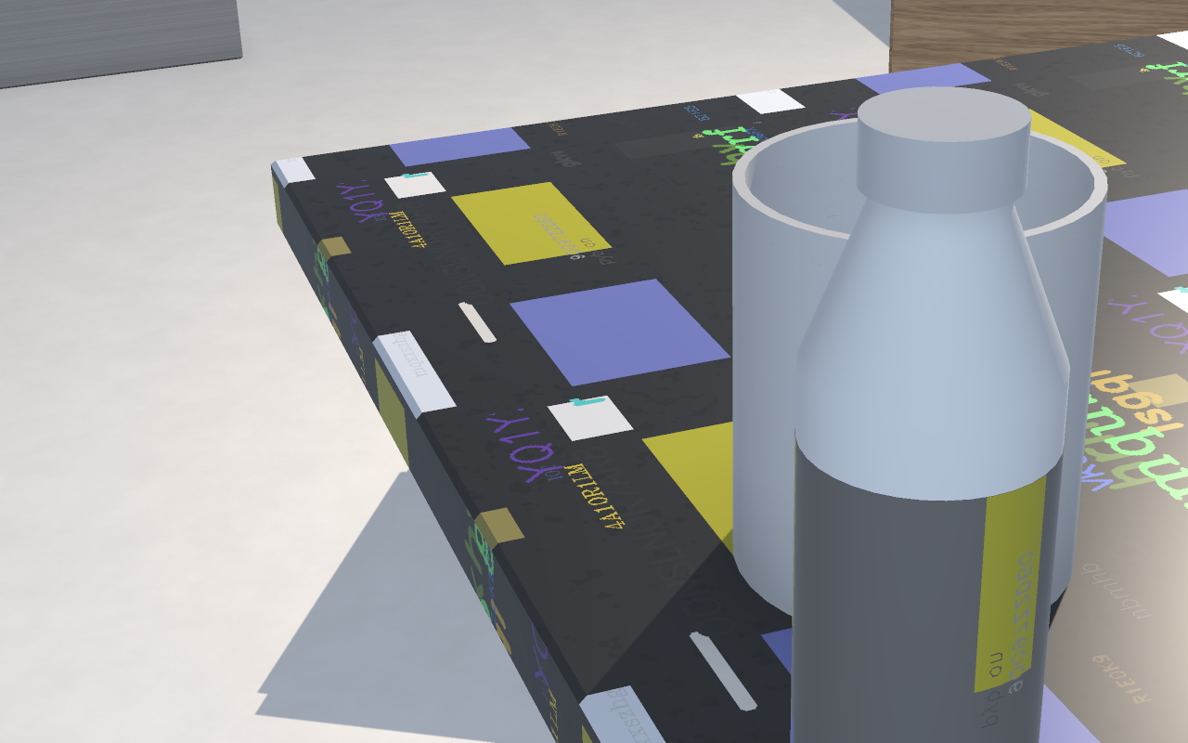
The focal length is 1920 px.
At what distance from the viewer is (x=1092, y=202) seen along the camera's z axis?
440 millimetres

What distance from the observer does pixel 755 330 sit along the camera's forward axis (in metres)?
0.457

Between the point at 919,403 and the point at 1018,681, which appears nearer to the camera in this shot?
the point at 919,403

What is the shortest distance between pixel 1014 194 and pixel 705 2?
10.492 feet

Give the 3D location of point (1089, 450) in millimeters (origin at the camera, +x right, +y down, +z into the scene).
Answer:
(142, 23, 549)

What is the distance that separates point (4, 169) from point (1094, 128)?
7.437ft

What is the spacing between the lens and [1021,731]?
0.373 metres

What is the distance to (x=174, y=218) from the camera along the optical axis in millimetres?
2588

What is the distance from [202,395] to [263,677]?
55.7 cm

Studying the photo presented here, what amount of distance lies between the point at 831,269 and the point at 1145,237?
0.297m

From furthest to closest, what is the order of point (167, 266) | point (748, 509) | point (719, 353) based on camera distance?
1. point (167, 266)
2. point (719, 353)
3. point (748, 509)

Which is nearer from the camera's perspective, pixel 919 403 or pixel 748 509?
pixel 919 403

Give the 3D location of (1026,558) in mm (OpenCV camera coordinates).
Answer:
(80, 34, 353)

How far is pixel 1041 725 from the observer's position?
0.435 m

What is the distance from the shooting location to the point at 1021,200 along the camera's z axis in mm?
491

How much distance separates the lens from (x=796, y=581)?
37.4 centimetres

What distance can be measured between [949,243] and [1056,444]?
0.046 meters

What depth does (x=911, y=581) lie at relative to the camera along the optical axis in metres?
0.350

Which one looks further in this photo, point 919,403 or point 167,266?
point 167,266

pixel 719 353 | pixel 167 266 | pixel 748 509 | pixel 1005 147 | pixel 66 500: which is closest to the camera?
pixel 1005 147

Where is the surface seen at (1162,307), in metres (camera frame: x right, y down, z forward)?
(0.188, -0.021, 0.634)

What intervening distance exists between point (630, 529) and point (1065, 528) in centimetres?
11.5

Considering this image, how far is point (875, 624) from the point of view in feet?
1.170
